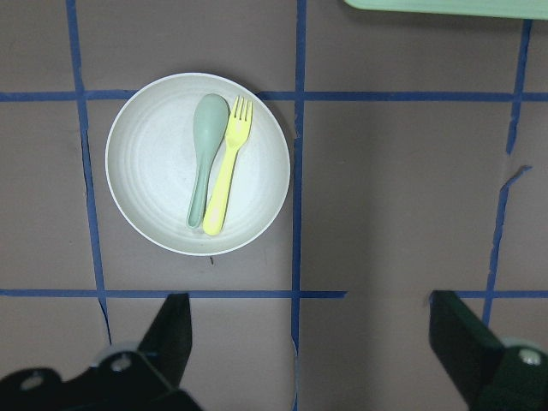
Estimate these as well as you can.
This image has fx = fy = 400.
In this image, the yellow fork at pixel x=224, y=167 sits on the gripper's left.
